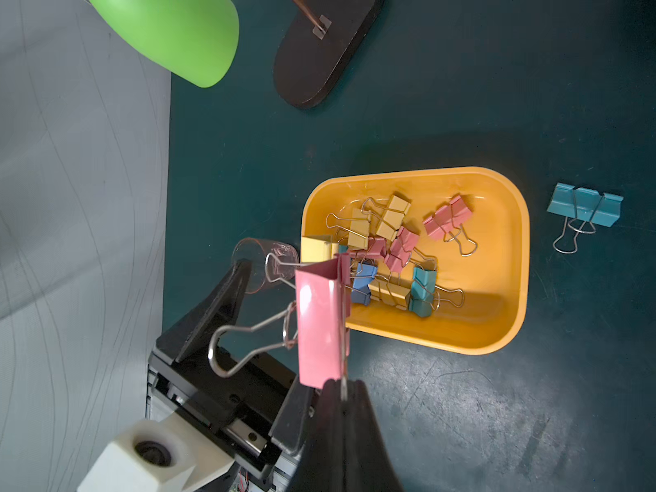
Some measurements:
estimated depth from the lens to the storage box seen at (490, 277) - 11.7 inches
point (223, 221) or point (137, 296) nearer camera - Point (223, 221)
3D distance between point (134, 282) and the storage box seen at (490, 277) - 27.6 inches
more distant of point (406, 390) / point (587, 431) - Point (406, 390)
